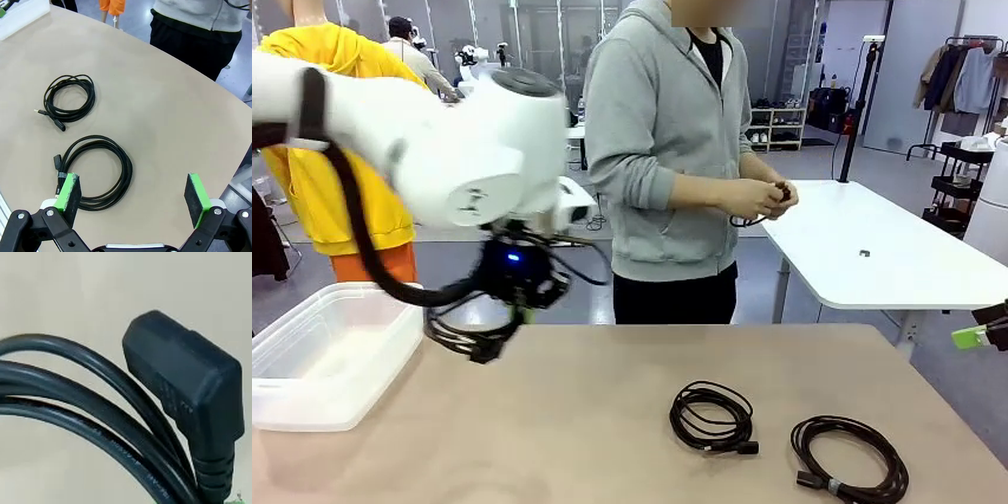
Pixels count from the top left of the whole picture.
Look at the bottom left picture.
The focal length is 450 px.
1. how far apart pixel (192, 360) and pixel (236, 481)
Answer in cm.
26.0
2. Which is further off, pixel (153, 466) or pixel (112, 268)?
pixel (112, 268)
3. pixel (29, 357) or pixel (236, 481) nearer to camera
pixel (236, 481)
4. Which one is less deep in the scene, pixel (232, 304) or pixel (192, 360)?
pixel (192, 360)
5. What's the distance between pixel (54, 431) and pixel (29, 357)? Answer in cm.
7.2
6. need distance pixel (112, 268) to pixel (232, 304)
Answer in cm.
10.9
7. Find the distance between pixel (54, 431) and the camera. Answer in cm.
40.0
